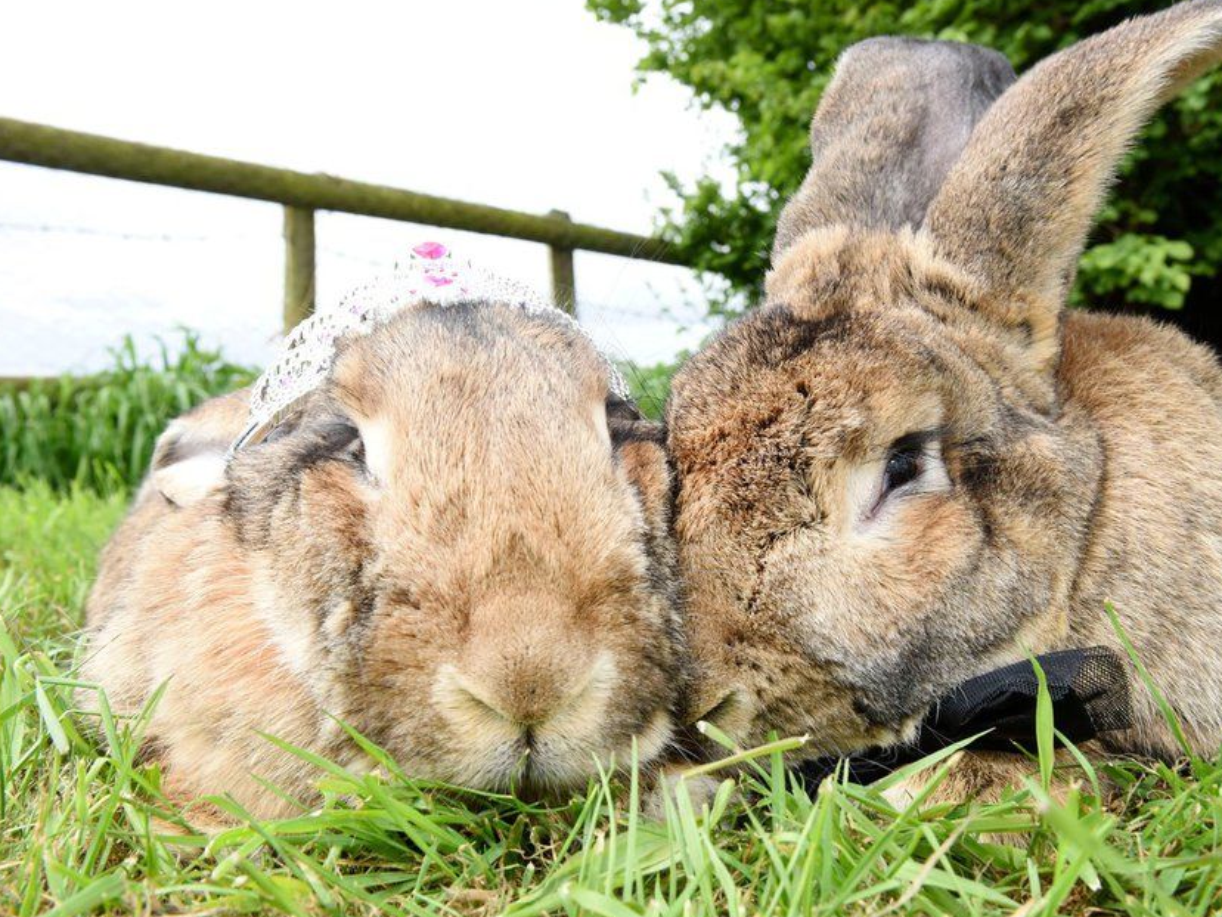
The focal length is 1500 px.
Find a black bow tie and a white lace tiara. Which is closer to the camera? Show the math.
Black bow tie: at (1007, 712), depth: about 49.9 cm
White lace tiara: at (377, 310), depth: about 57.5 cm
Compare the depths: 49.9 < 57.5
Answer: black bow tie
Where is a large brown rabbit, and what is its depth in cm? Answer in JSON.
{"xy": [986, 420], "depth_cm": 53.4}
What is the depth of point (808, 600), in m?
0.487
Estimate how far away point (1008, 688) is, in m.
0.494
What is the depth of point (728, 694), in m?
0.485
